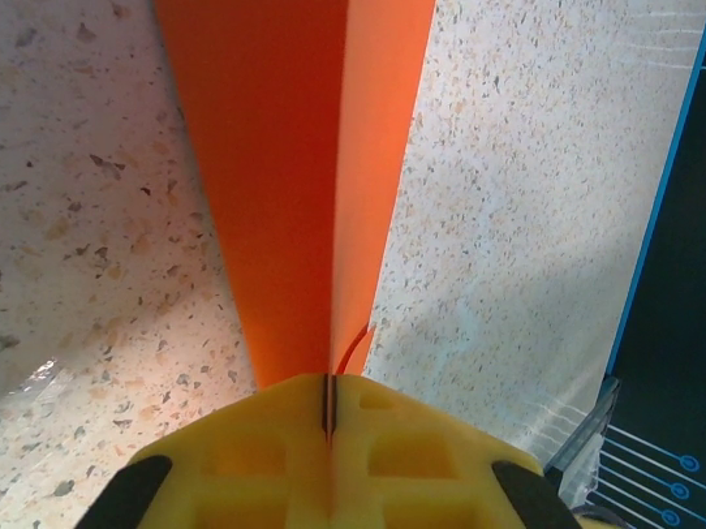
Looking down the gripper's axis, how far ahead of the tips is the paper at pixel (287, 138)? 3.6 cm.
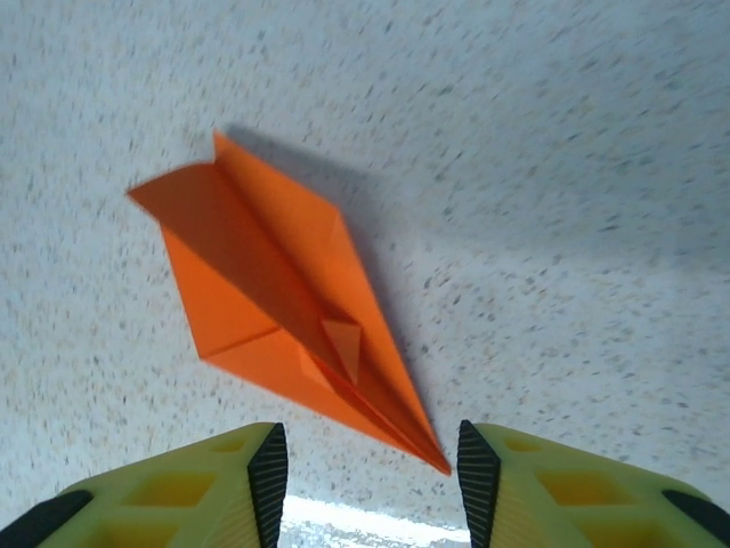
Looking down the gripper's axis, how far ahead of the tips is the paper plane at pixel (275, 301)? 10.7 cm.
